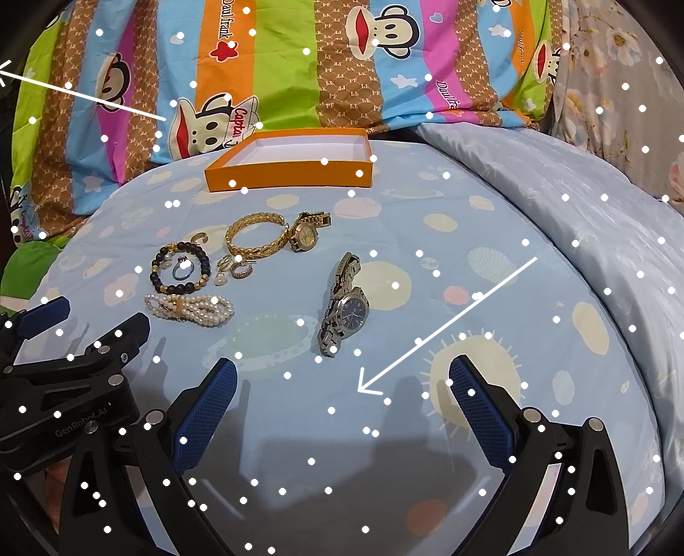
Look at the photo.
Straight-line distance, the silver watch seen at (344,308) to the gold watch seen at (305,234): 8 centimetres.
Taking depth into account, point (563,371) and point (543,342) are 3 centimetres apart.
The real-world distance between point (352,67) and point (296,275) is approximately 58 centimetres.
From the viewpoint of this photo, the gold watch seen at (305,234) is 21 centimetres away.
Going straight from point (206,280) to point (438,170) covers 34 centimetres.
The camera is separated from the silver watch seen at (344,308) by 15 centimetres.
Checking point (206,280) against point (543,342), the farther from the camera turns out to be point (206,280).
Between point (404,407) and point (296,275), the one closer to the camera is point (404,407).
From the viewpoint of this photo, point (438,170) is 35 centimetres away.
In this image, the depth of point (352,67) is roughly 46 centimetres.
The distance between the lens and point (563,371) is 13 centimetres.
